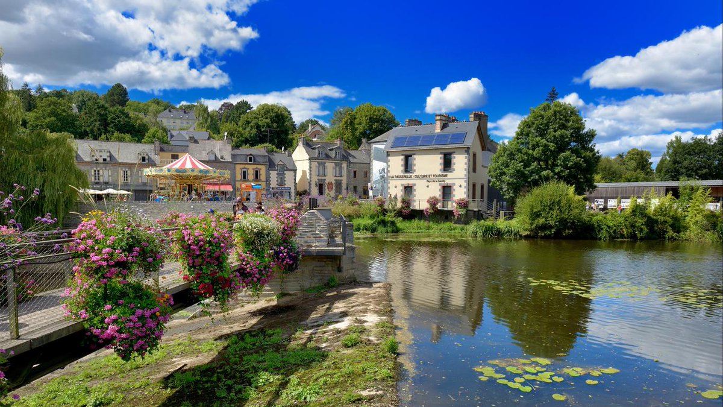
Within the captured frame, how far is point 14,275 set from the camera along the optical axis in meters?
5.04

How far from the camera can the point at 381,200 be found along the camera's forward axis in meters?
32.8

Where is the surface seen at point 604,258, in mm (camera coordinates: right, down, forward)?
(12098, 2765, 20484)

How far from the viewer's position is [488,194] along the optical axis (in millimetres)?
39062

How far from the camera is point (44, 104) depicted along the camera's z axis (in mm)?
57281

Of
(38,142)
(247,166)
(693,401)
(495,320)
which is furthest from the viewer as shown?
(247,166)

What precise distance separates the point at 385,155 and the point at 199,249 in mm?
34175

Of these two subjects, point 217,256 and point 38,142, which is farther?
point 38,142

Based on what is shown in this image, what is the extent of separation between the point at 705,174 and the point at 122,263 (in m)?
60.5

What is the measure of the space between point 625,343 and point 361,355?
6.04m

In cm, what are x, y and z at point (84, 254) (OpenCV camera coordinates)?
(-358, 65, 529)

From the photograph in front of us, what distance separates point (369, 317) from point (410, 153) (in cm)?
2701

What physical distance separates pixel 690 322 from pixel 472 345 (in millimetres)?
6419

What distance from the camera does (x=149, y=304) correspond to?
18.7 feet

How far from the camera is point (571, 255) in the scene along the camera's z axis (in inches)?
844

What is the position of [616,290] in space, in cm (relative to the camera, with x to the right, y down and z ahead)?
(863, 296, 1391)

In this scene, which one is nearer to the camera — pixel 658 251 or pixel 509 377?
pixel 509 377

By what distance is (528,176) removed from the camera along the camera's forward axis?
31.2 meters

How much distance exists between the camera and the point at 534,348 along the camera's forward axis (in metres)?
8.62

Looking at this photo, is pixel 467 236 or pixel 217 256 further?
pixel 467 236

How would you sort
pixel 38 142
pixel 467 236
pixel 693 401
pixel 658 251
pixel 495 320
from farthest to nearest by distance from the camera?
pixel 467 236 > pixel 658 251 > pixel 38 142 > pixel 495 320 > pixel 693 401

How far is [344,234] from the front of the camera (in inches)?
530

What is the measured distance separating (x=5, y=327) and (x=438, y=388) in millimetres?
6104
